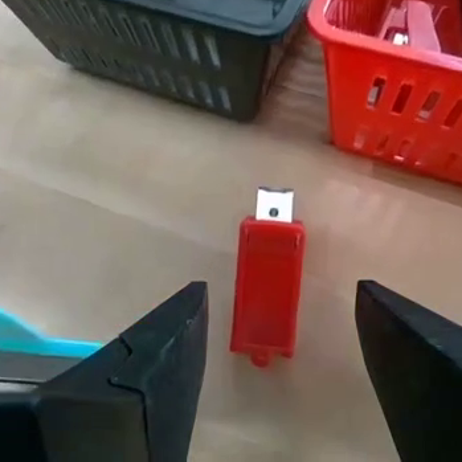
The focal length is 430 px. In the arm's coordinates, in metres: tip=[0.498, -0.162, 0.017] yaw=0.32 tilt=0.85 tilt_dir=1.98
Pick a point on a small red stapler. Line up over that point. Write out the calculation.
Small red stapler: at (266, 283)
Going straight down, the gripper lands at: (288, 297)
Error right in the picture ~ -0.005 m
Error up in the picture ~ 0.004 m
Picture right, in the arm's axes = (cos(yaw), sin(yaw)) = (cos(0.32), sin(0.32)) = (0.949, 0.315)
Picture up, in the arm's axes = (-sin(yaw), cos(yaw)) = (-0.315, 0.949)
Move = error right * picture right + error up * picture up = -0.005 * (0.949, 0.315) + 0.004 * (-0.315, 0.949) = (-0.006, 0.002) m
Target = tip + move = (0.498, -0.162) + (-0.006, 0.002) = (0.492, -0.160) m
Length of the move = sqrt((-0.006)**2 + 0.002**2) = 0.006 m
Lined up before moving (within 0.02 m)? 0.006 < 0.02, so yes
